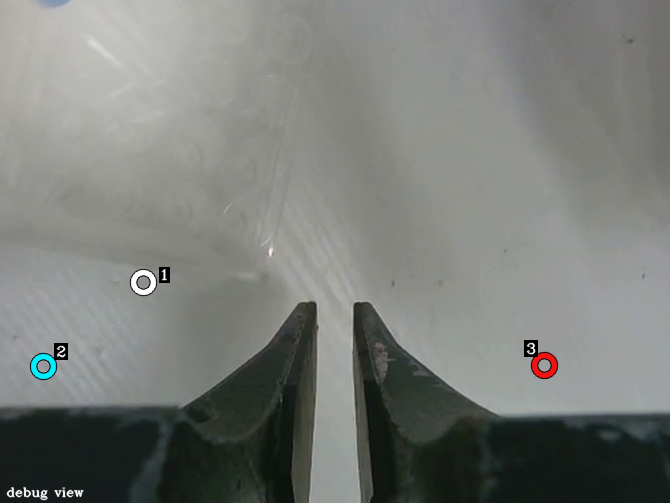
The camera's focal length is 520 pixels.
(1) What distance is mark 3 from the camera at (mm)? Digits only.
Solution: 227
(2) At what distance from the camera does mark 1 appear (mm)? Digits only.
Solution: 175
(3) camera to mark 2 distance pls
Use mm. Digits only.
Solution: 167
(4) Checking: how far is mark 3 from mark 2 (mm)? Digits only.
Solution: 195
